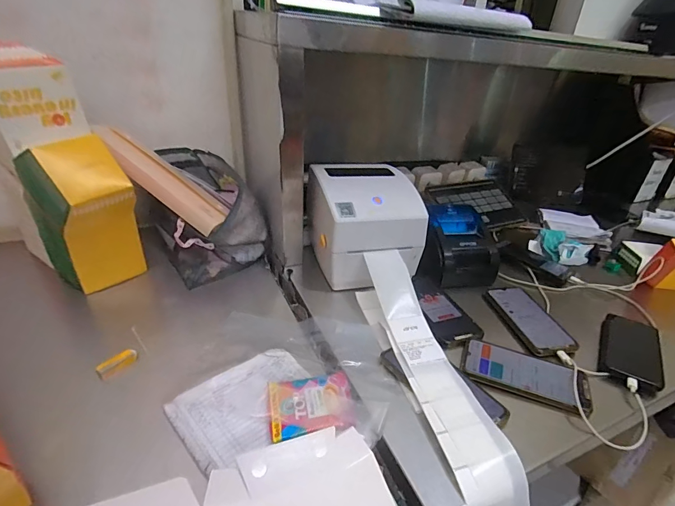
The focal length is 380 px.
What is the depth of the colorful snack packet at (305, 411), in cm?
48.1
